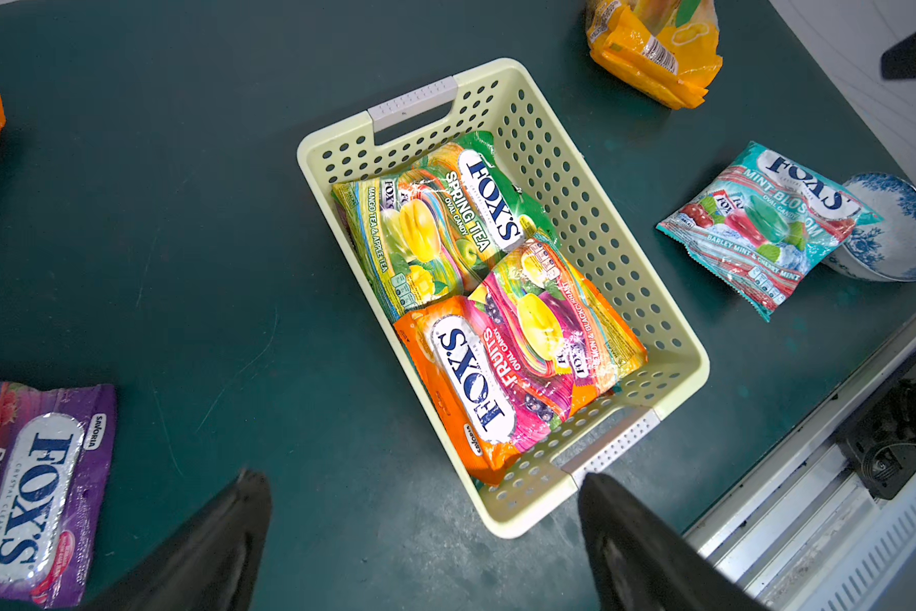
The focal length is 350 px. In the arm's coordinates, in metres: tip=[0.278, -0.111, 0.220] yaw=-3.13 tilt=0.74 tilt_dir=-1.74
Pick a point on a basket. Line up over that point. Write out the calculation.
Basket: at (500, 103)
Spot straight below the gripper: (387, 426)
Error right in the image ≈ 0.097 m
Error up in the image ≈ 0.274 m
Image right, in the arm's axes = (cos(yaw), sin(yaw)) = (cos(-3.13), sin(-3.13)) = (-1.000, -0.012)
Image up, in the arm's axes = (-sin(yaw), cos(yaw)) = (0.012, -1.000)
Move = error right × image right + error up × image up = 0.097 × (-1.000, -0.012) + 0.274 × (0.012, -1.000) = (-0.094, -0.275) m
Goal = tip + move = (0.278, -0.111) + (-0.094, -0.275) = (0.184, -0.386) m
Length of the move = √((-0.094)² + (-0.275)²) = 0.291 m
Lined up already (within 0.02 m)? 0.291 ≥ 0.02, so no
